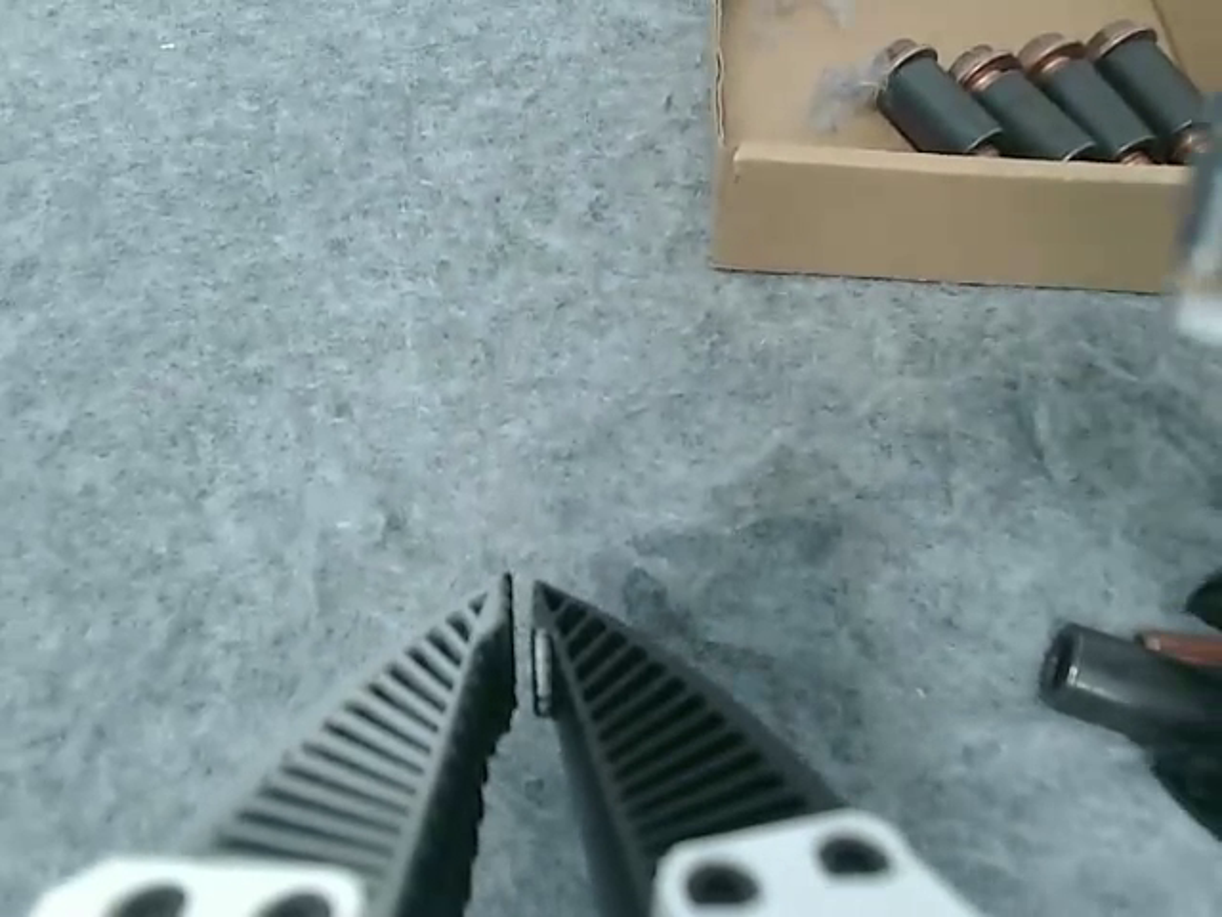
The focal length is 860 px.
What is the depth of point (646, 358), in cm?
20.8
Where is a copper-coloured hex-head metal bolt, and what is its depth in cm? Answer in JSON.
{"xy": [1058, 67], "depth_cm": 23.6}
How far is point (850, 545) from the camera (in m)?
0.187
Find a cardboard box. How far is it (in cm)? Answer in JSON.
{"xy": [846, 201], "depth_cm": 20.3}
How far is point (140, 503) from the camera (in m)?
0.197
